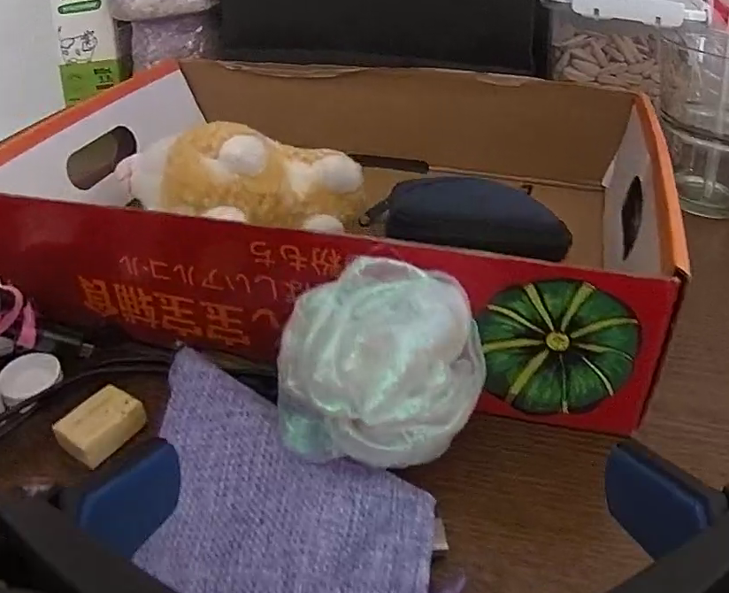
farther from camera: the spot at (x=721, y=250) or the spot at (x=396, y=131)?
Answer: the spot at (x=396, y=131)
farther from camera: the spot at (x=46, y=91) or the spot at (x=139, y=176)?
Answer: the spot at (x=46, y=91)
farther from camera: the spot at (x=354, y=416) or the spot at (x=395, y=173)?
Answer: the spot at (x=395, y=173)
Can you estimate how far the spot at (x=46, y=91) is from the spot at (x=587, y=457) in centimetres? A rough figure will do. Write numbers in words.
Answer: seventy-nine centimetres
How far is the spot at (x=396, y=131) located from the spot at (x=354, y=416) in centimetres? A rough figure will do. Write numbers in words.
Answer: twenty-eight centimetres
The spot at (x=587, y=457) is how far from the camera in centimetres? A rough figure will do. Write numbers in words.
Answer: twenty-two centimetres
